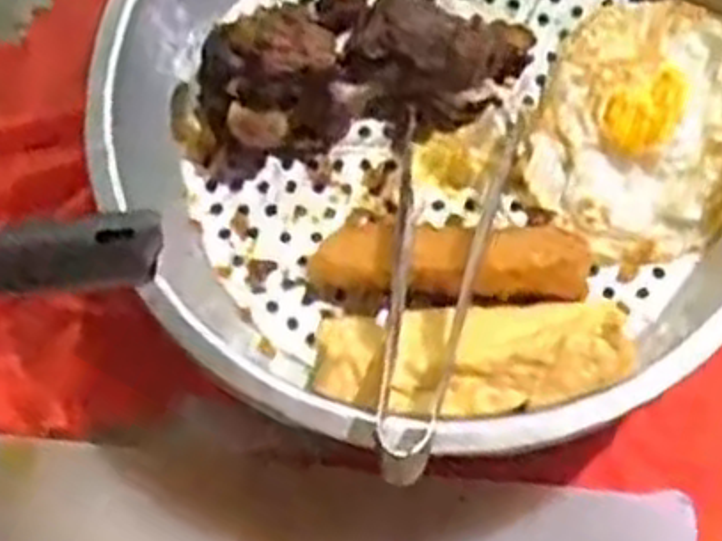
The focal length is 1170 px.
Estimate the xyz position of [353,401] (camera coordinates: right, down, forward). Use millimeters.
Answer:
(-2, 45, 400)

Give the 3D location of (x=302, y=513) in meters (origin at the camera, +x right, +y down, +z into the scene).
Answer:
(-0.023, 0.096, 0.464)

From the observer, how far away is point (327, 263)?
0.445 m

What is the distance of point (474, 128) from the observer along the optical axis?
1.592ft

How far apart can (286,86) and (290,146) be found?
0.043 metres

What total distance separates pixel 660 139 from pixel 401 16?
112 mm

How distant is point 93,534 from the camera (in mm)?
458

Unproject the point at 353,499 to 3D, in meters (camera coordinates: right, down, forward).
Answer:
(-0.003, 0.091, 0.464)

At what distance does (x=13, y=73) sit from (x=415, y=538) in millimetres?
278

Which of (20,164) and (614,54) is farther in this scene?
(20,164)

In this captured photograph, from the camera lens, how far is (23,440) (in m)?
0.478

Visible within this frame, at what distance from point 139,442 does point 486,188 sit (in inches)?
6.92

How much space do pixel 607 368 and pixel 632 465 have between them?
8.9cm

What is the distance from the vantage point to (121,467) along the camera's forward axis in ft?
1.558

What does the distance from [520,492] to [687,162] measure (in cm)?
14.4

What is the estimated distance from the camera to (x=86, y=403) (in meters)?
0.490

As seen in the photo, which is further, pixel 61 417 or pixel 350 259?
pixel 61 417

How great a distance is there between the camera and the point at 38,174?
0.517 m

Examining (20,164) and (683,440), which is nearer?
(683,440)

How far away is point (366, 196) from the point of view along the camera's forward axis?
47.9 cm

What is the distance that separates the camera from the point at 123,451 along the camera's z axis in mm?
480
